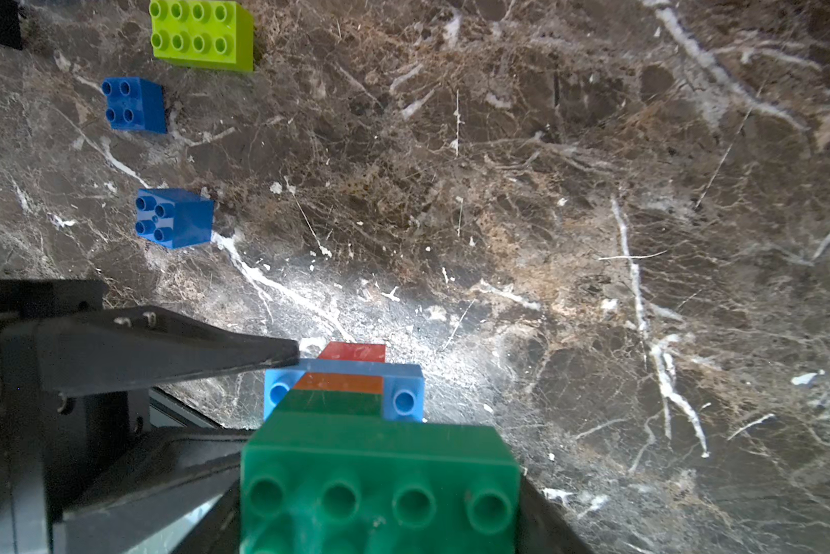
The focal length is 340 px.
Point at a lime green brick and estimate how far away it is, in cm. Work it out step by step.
Pixel: (201, 31)
Edges: (152, 32), (252, 37)
Apparent size = sqrt((252 - 152)^2 + (37 - 32)^2) = 100 px
Real size ≈ 6.6 cm
Distance from the camera = focal length * real size / apparent size = 340 * 6.6 / 100 = 22.4 cm
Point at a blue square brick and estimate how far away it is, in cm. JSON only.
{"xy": [136, 107], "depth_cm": 24.6}
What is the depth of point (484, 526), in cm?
7.5
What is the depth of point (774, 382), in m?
0.208
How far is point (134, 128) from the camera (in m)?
0.251
